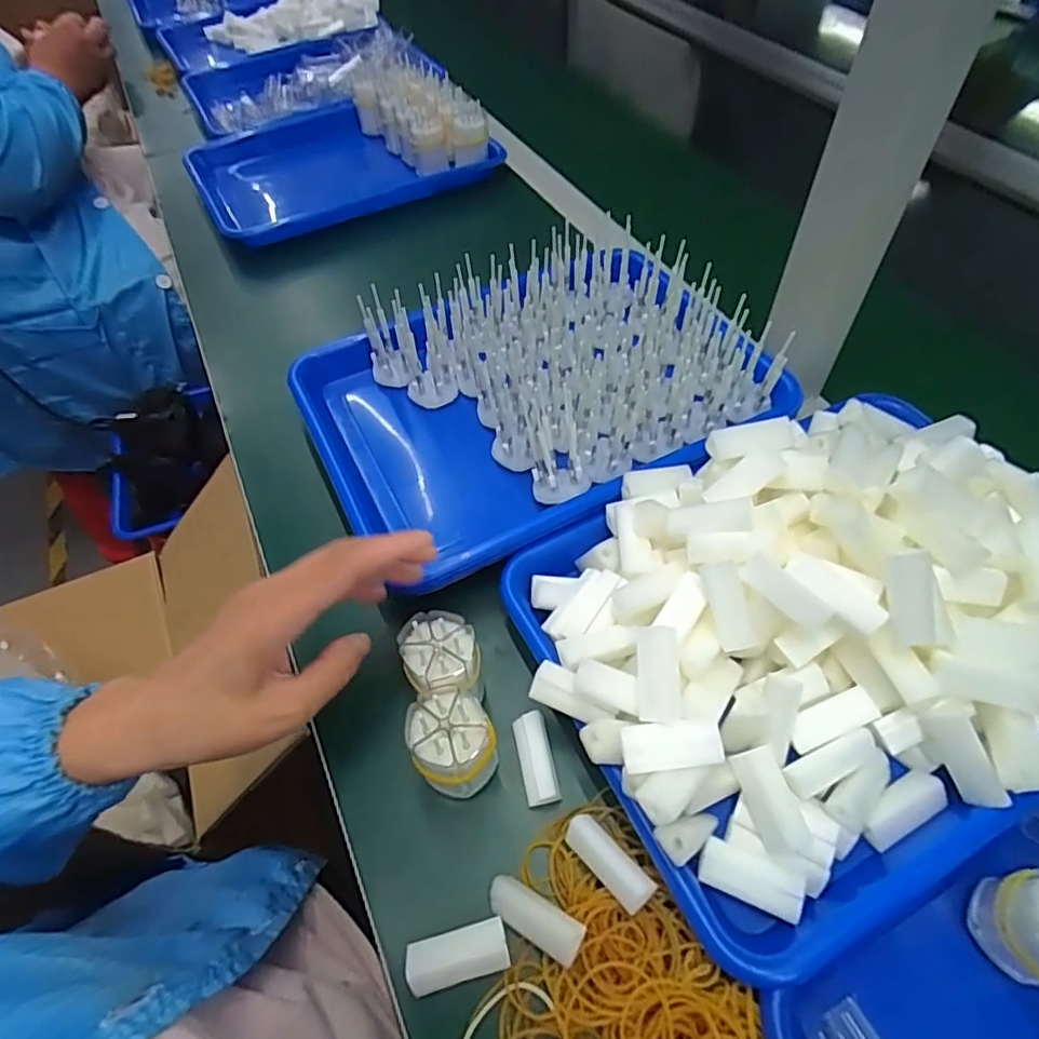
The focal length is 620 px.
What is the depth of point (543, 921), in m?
0.283
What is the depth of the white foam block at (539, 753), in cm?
34.0
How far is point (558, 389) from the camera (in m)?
0.426
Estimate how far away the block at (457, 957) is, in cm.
28.6
